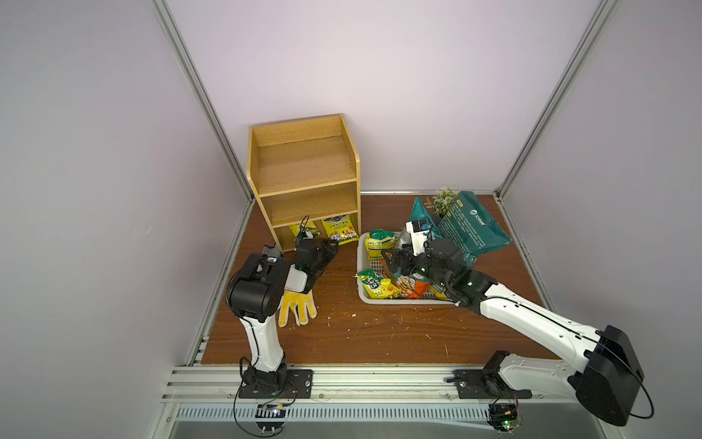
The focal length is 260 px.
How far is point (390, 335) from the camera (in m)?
0.839
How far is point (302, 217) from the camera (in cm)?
92.4
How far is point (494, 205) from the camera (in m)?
1.203
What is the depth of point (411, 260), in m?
0.683
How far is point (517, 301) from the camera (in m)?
0.510
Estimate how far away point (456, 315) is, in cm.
88.0
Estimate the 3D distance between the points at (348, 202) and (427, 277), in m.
0.432
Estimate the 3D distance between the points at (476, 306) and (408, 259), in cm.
18.9
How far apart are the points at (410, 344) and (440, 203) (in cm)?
48.9
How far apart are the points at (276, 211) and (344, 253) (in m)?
0.300
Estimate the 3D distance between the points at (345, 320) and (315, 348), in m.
0.124
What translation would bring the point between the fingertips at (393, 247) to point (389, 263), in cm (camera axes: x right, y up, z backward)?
-1.7, -3.4, 6.8
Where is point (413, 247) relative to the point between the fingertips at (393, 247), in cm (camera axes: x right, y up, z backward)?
4.1, 1.2, 9.2
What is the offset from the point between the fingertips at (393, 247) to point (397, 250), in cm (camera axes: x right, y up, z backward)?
-0.1, 0.5, 10.3
